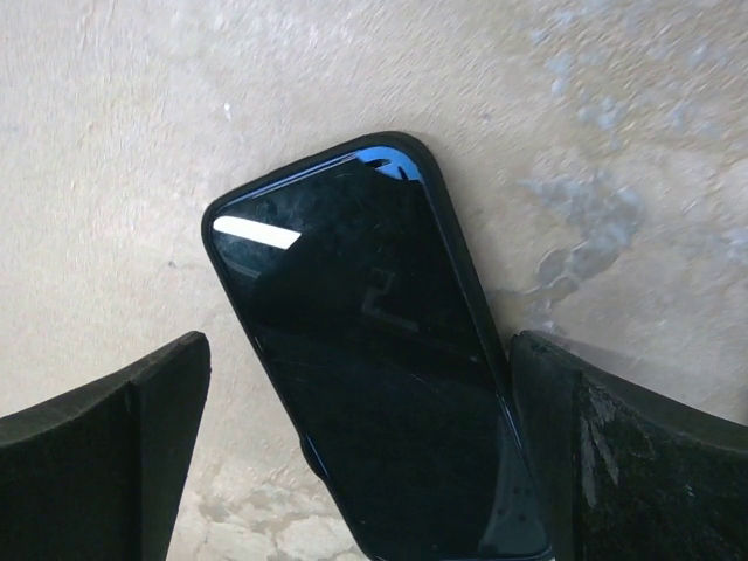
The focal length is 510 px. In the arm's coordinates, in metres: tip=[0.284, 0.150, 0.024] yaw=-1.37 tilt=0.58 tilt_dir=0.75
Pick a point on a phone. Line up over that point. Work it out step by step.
Phone: pixel (375, 352)
Spot straight below the gripper: (361, 337)
Offset right in the image: about 0.005 m
Offset up in the image: about -0.004 m
Image right, in the arm's axes = (cos(yaw), sin(yaw)) = (cos(-1.37), sin(-1.37)) = (0.199, -0.980)
Image up, in the arm's axes = (-sin(yaw), cos(yaw)) = (0.980, 0.199)
Move = offset right * image right + offset up * image up = 0.005 * (0.199, -0.980) + (-0.004) * (0.980, 0.199) = (-0.003, -0.006) m
New position = tip + move = (0.284, 0.150) + (-0.003, -0.006) = (0.281, 0.144) m
Distance to move = sqrt((-0.003)^2 + (-0.006)^2) = 0.007 m
Lined up to begin with (within 0.02 m)? 0.007 < 0.02, so yes
